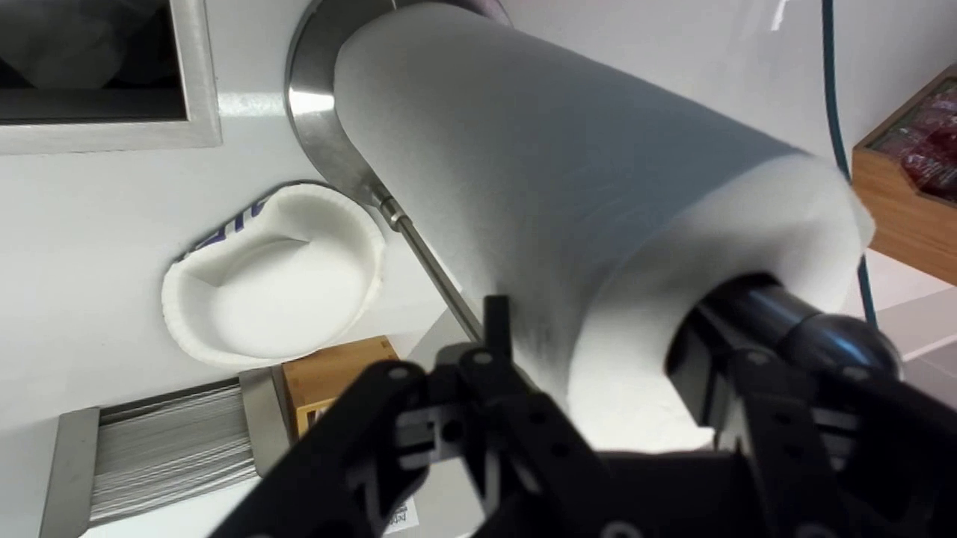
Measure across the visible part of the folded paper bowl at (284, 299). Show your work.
True size ≈ 11.2 cm
Opposite edges: (232, 221), (322, 348)
Size in the image = √((322 − 232)² + (348 − 221)²) = 156 px
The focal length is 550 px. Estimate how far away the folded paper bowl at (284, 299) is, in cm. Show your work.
Distance = focal length × true size ÷ size in the image = 550 × 11.2 ÷ 156 = 39.5 cm
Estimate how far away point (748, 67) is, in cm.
53.0
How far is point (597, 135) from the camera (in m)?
0.153
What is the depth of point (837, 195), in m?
0.143
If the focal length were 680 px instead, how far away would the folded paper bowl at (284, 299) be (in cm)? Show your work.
Distance = focal length × true size ÷ size in the image = 680 × 11.2 ÷ 156 = 48.8 cm
